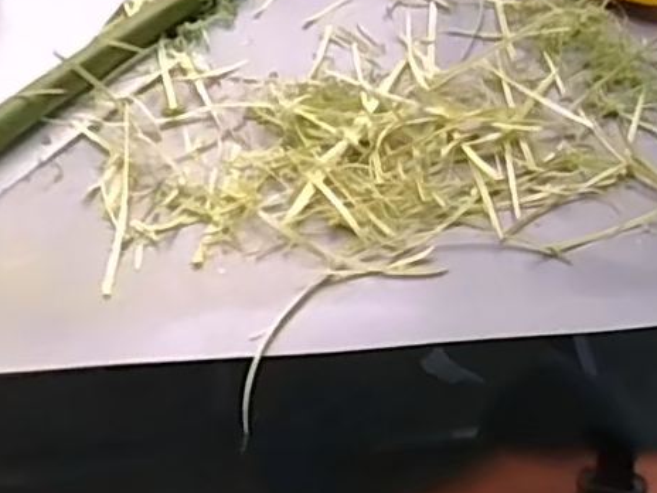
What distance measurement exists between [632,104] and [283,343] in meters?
0.284

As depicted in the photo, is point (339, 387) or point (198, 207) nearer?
point (198, 207)

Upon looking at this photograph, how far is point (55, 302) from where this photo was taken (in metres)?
0.423

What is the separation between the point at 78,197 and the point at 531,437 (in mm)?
622

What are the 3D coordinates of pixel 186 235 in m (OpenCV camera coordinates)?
(-0.076, -0.005, 0.454)

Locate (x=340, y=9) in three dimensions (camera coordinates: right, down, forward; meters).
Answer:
(0.009, -0.163, 0.582)

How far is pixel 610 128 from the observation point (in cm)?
50.9

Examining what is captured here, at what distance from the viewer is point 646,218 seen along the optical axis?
1.526 ft

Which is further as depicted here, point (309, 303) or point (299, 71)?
point (299, 71)

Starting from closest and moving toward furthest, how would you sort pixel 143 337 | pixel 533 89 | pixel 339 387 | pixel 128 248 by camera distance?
pixel 143 337 → pixel 128 248 → pixel 533 89 → pixel 339 387

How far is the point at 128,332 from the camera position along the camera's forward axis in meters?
0.406

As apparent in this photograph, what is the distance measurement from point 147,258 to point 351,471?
22.69 inches

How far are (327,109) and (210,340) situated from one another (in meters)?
0.172

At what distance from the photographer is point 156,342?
0.401 metres

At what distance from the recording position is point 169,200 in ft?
1.540

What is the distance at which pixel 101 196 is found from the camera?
470 millimetres

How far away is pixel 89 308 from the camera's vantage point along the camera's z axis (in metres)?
0.418

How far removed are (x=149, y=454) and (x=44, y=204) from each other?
715mm

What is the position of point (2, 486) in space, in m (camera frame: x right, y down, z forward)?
(-0.440, 0.326, 1.139)

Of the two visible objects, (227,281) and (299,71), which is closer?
(227,281)

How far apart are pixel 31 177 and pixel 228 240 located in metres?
0.123

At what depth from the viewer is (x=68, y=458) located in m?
1.134

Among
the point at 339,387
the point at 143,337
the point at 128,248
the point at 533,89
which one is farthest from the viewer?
the point at 339,387
